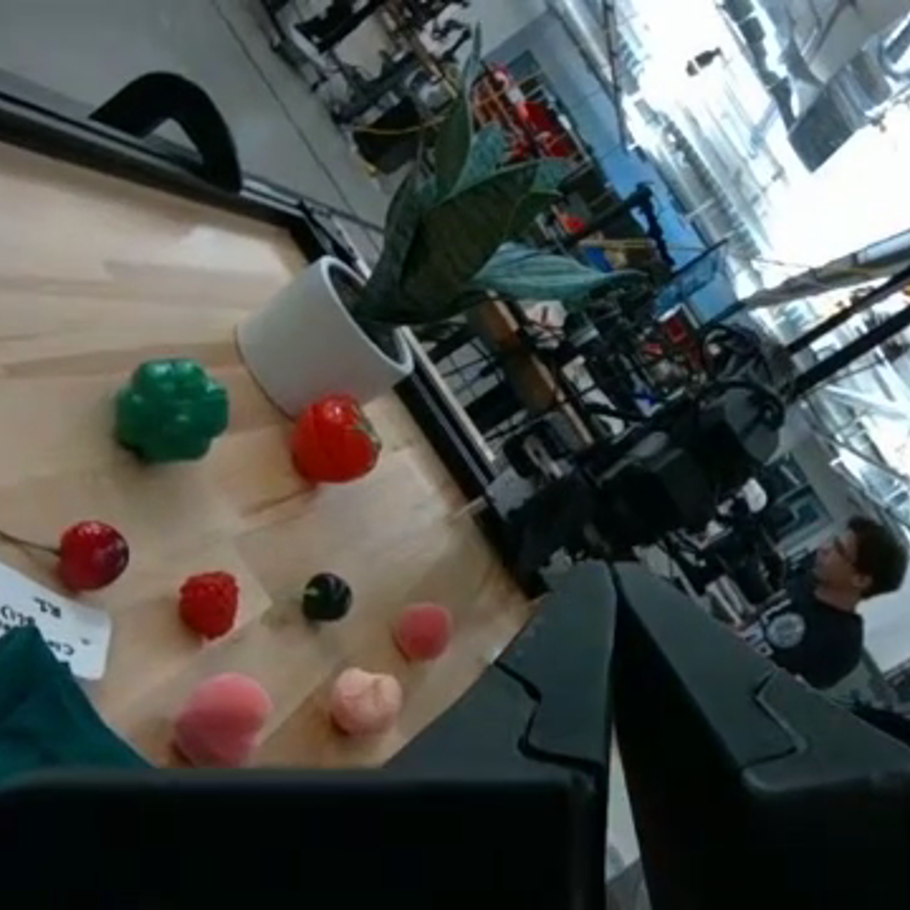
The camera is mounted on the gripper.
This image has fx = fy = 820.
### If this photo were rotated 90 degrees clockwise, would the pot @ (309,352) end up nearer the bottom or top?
Top.

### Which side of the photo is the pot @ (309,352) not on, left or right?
Right.

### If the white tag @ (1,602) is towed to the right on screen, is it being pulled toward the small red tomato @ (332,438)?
Yes.

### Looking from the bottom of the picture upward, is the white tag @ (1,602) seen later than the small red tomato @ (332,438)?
No.

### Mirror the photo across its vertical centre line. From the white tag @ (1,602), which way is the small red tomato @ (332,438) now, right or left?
Left.

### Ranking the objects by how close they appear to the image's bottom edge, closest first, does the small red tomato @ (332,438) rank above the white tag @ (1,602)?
No.

